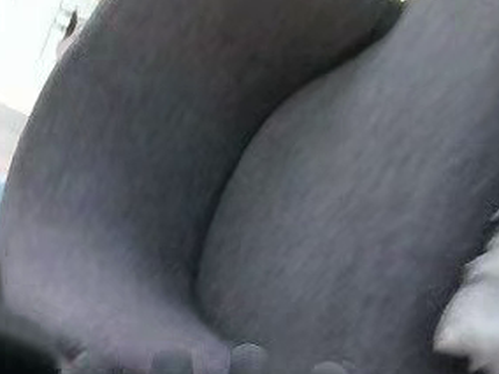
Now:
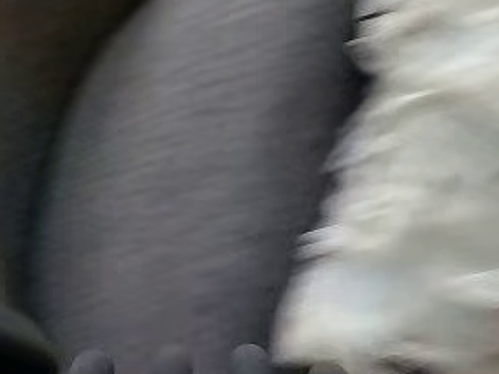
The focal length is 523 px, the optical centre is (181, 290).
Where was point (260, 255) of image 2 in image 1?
[431, 271]
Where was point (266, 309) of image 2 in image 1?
[429, 311]
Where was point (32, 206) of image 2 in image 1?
[204, 212]
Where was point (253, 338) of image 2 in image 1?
[417, 330]
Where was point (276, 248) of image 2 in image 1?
[444, 267]
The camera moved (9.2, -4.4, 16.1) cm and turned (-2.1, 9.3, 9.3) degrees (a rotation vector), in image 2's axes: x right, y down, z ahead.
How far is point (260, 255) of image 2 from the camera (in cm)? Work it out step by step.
In image 1: (431, 271)
Lens distortion: small
Without the rotation = (431, 271) rotated by (2.1, -9.3, -9.3) degrees = (327, 222)
Shift in x = 327 − 260 = 67 px
Pixels from centre = 327 − 181 = 146 px
Depth = (focal length × move right − pixels from centre × move ahead) / shift = (523 × 9.2 − 146 × 16.1) / 67 = (4811.6 − 2350.6) / 67 = 2461 / 67 = 36.7 cm
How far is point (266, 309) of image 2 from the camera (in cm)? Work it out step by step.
In image 1: (429, 311)
Lens distortion: small
Without the rotation = (429, 311) rotated by (2.1, -9.3, -9.3) degrees = (331, 260)
Shift in x = 331 − 266 = 65 px
Pixels from centre = 331 − 181 = 150 px
Depth = (focal length × move right − pixels from centre × move ahead) / shift = (523 × 9.2 − 150 × 16.1) / 65 = (4811.6 − 2415) / 65 = 2396.6 / 65 = 36.9 cm
